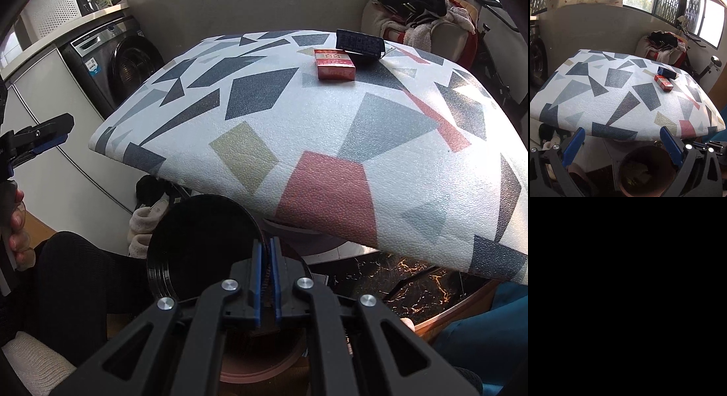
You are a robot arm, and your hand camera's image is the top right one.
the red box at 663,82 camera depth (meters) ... 0.40
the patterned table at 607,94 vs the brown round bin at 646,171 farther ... brown round bin
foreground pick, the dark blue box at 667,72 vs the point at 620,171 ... point at 620,171
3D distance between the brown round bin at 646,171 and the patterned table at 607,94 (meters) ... 0.47
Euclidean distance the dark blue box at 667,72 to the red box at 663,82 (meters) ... 0.08
